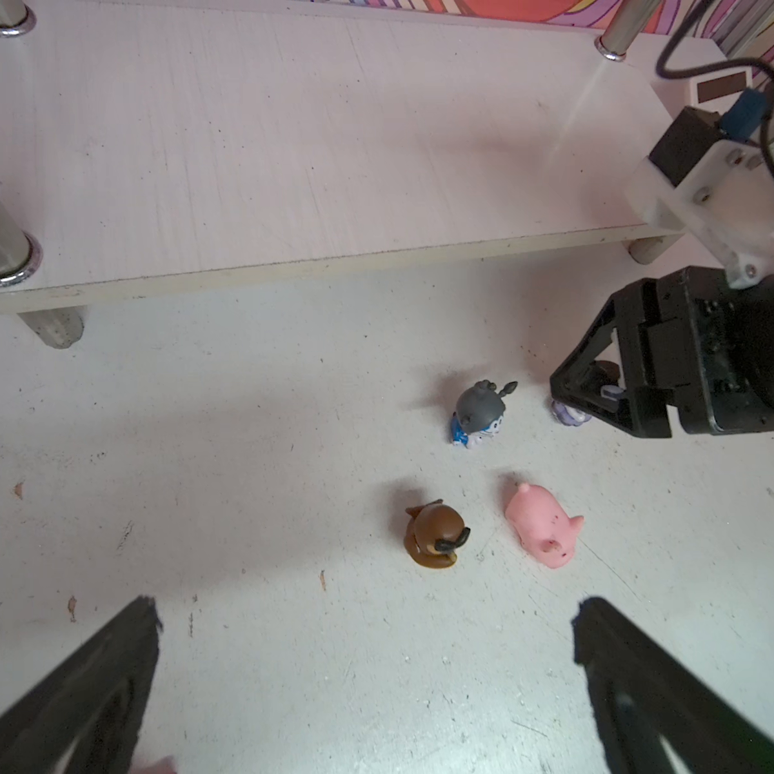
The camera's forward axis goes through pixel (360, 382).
Report x, y, z in mm for the pink pig, relative to the camera, with axes x right, y down, z forward.
Answer: (104, 82, 251)
Please provide the x, y, z coordinates, in mm, of the brown figurine in a frame centered at the closed fingertips of the gripper and aligned with the camera (x right, y down, z forward).
Answer: (37, 23, 124)
